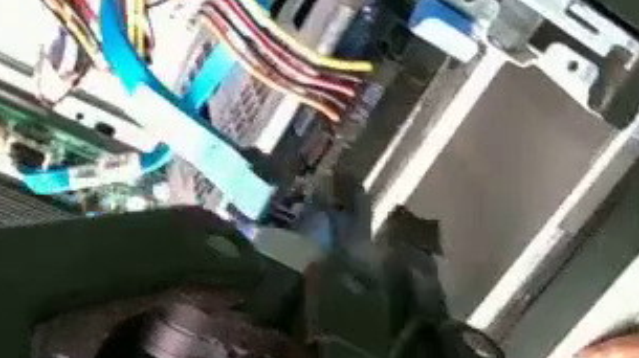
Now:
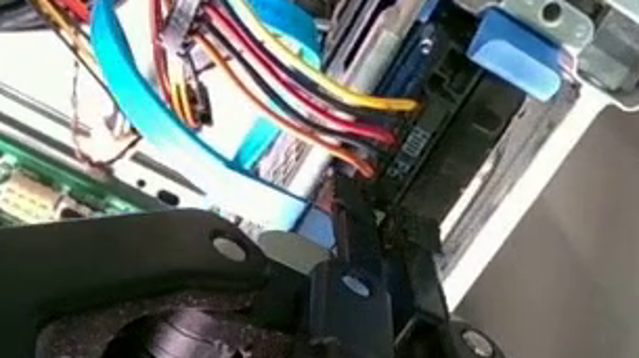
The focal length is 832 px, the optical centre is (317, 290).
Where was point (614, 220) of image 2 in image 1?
[497, 141]
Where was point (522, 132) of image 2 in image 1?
[445, 82]
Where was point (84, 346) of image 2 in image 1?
on the gripper
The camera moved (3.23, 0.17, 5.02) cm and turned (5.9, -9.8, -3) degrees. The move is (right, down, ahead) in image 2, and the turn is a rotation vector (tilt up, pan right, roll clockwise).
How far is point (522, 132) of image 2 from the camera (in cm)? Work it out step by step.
In image 1: (445, 82)
Lens distortion: small
Without the rotation = (445, 82) rotated by (-5.9, 9.8, 3) degrees = (601, 175)
Shift in x = 601 - 522 = 79 px
Pixels from centre = 601 - 317 = 284 px
Depth = (focal length × move right - pixels from centre × move ahead) / shift = (832 × 3.23 - 284 × 5.02) / 79 = (2687.36 - 1425.68) / 79 = 1261.68 / 79 = 16.0 cm
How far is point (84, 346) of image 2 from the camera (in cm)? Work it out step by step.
In image 1: it moves with the camera, so can't triangulate
Depth ≈ 9.2 cm
